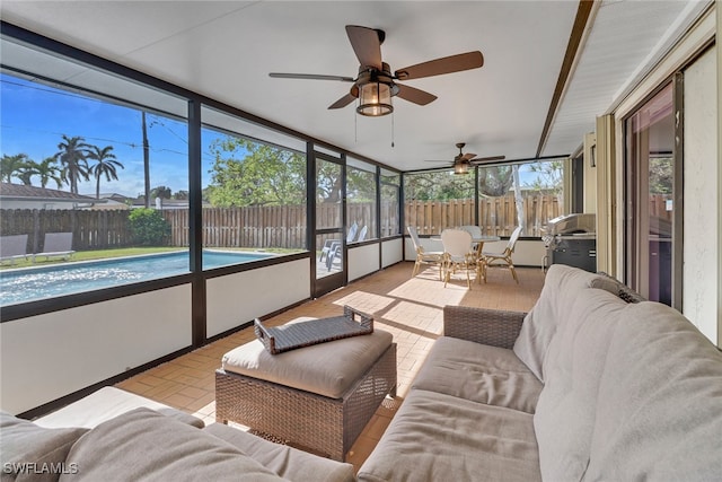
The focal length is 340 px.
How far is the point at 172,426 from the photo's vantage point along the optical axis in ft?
1.90

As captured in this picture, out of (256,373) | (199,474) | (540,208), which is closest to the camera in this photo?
(199,474)

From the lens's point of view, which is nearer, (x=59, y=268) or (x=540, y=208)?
(x=59, y=268)

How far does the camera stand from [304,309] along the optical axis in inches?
170

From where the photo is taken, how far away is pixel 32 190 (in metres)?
2.17

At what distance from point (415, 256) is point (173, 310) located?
619cm

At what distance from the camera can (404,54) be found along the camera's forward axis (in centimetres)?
244

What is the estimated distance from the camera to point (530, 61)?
257cm

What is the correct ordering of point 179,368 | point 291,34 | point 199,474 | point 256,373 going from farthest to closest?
point 179,368
point 291,34
point 256,373
point 199,474

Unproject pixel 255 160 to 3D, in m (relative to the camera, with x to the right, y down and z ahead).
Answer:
(-1.25, -0.95, 4.05)

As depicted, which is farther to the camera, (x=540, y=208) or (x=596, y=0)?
(x=540, y=208)

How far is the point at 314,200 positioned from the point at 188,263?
2.08 m

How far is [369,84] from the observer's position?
7.30ft

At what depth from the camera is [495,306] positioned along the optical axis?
4.24 meters

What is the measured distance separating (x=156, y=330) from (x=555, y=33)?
3565mm

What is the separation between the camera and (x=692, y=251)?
209 centimetres

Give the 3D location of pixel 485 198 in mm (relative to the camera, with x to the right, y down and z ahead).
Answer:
(2710, -932, 7418)

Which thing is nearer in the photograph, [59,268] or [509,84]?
[59,268]

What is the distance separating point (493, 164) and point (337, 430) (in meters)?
6.76

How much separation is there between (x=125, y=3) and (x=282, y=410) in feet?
7.41

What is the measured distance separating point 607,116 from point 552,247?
5.17 ft

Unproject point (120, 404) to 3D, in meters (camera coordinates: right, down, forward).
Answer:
(-0.87, 0.59, 1.24)

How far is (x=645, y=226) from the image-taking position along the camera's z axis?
291 centimetres
